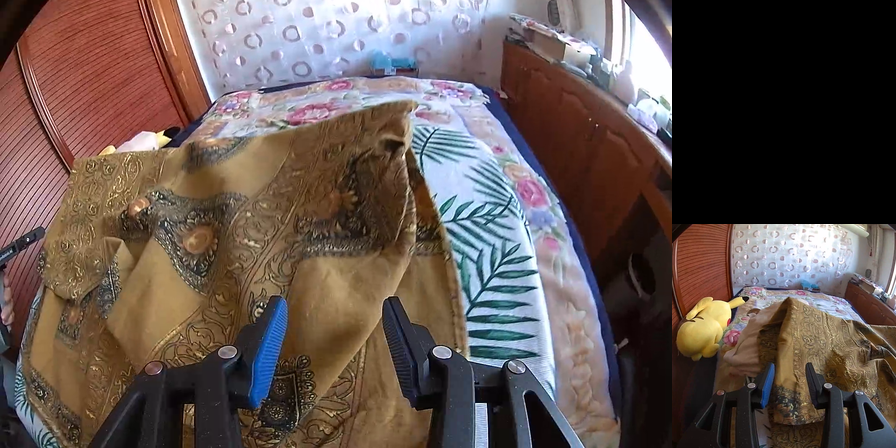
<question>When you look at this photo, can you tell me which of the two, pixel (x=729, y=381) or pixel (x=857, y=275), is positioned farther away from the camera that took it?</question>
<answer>pixel (x=857, y=275)</answer>
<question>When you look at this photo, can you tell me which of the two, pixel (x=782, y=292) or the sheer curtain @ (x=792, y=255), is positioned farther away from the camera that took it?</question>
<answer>sheer curtain @ (x=792, y=255)</answer>
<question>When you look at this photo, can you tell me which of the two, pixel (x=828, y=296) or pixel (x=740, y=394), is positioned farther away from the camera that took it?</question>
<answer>pixel (x=828, y=296)</answer>
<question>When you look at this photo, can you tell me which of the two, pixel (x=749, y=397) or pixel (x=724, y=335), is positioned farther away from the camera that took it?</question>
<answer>pixel (x=724, y=335)</answer>
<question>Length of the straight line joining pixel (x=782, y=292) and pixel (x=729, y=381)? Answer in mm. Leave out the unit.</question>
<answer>1089</answer>
